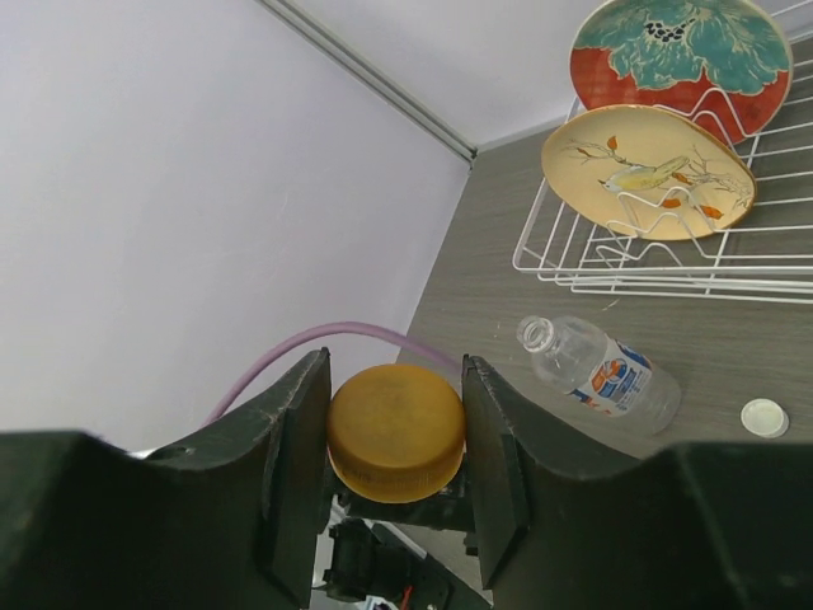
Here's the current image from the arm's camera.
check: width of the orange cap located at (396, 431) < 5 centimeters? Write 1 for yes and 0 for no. 1
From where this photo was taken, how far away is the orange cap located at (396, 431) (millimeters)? Approx. 128 millimeters.
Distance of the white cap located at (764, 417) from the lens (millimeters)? Approx. 413 millimeters.
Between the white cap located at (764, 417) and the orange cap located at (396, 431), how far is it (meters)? Approx. 0.419 meters.
